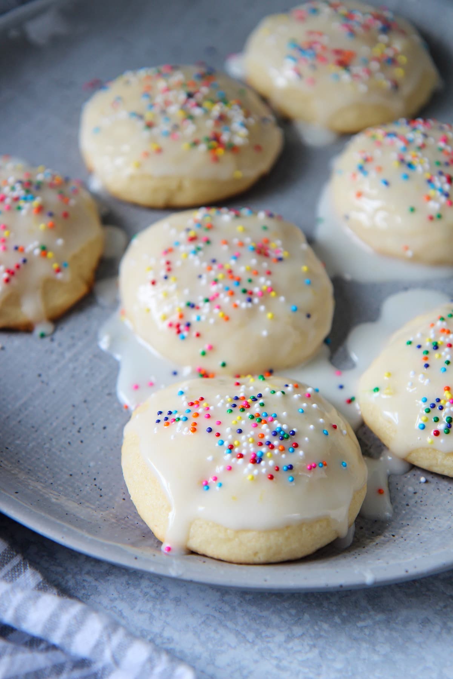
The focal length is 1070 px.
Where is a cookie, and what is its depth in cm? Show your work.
Pixel: (242, 469)
Endpoints: (122, 453), (364, 485)
Size in pixels = √((364 − 122)² + (485 − 453)²) = 244 px
Physical size ≈ 6.4 cm
Distance from the camera = focal length × physical size / size in pixels = 1070 × 6.4 / 244 = 28.1 cm
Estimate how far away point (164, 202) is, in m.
0.367
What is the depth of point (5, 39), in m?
0.399
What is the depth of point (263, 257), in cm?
33.3
